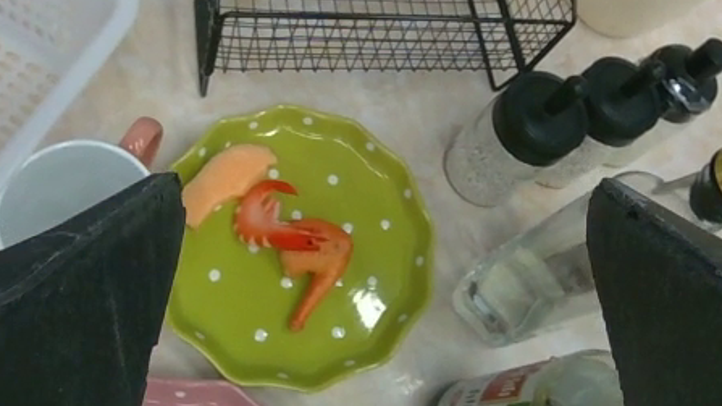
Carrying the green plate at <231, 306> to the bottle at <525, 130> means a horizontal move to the right in the frame.
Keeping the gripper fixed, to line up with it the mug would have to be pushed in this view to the right.
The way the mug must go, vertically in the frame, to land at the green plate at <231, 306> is down.
